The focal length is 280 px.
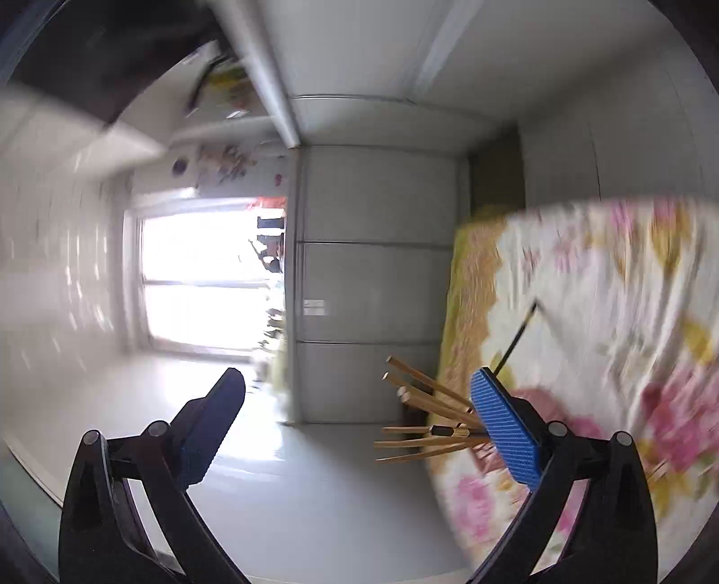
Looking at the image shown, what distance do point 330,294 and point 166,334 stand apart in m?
1.584

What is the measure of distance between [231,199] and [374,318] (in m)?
1.152

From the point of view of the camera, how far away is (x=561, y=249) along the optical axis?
257 millimetres

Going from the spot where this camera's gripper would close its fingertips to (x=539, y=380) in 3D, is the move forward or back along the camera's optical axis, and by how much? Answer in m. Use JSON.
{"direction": "forward", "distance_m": 0.150}

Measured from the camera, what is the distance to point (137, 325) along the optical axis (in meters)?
1.684

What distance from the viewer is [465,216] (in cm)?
109.0

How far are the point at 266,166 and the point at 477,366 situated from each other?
5.111 feet

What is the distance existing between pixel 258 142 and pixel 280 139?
0.432ft

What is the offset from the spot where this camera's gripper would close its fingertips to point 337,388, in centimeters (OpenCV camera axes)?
(-9.8, 37.2, 102.2)

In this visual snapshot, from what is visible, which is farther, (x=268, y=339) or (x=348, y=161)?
(x=268, y=339)

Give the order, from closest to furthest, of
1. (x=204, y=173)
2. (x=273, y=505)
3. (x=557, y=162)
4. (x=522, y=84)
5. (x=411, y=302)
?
1. (x=522, y=84)
2. (x=557, y=162)
3. (x=273, y=505)
4. (x=411, y=302)
5. (x=204, y=173)

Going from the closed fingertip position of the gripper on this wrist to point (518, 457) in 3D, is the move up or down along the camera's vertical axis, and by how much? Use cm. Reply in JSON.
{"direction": "down", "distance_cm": 1.8}

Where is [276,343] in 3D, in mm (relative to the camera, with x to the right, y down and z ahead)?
(-437, 259, 1390)

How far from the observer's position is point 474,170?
3.423 ft

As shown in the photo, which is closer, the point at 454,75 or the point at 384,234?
the point at 454,75

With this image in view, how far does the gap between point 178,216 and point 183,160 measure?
0.470 meters

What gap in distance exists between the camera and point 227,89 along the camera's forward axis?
101.1 cm

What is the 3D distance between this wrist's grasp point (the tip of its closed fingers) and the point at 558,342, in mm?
260

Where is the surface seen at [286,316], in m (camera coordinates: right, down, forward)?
(-0.295, 0.087, 1.081)

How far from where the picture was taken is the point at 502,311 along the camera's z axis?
14.91 inches

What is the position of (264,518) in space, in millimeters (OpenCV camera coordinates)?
(-291, 685, 601)

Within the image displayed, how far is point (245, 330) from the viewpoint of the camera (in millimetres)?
1780

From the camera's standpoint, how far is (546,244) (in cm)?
28.4

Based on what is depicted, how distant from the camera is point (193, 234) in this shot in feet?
5.395

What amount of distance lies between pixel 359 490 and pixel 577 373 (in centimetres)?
84.9

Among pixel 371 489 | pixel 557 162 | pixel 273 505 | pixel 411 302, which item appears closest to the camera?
pixel 557 162

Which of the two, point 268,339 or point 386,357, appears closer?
point 386,357
